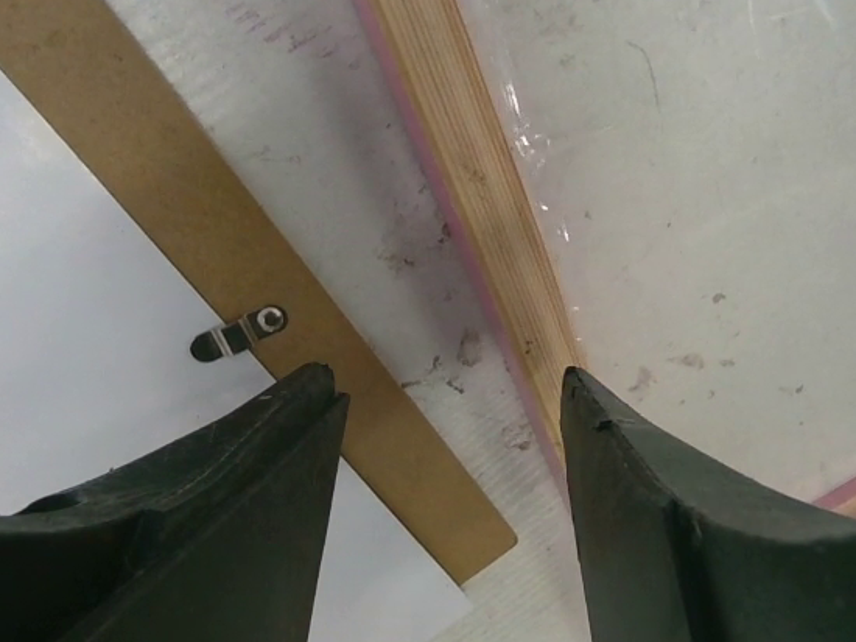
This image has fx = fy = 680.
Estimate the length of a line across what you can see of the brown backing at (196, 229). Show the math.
True span ≈ 2.3 cm
Endpoints: (167, 255), (244, 187)
Span in pixels = √((244 − 167)² + (255 − 187)²) = 103 px
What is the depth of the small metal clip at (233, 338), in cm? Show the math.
True span ≈ 2.3 cm
Endpoints: (194, 355), (287, 315)
Span in pixels = √((287 − 194)² + (355 − 315)²) = 101 px
Distance = focal length × true span ÷ span in pixels = 680 × 2.3 ÷ 101 = 15.5 cm
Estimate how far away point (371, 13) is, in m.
0.14
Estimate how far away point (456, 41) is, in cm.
15.0
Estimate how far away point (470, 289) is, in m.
0.17
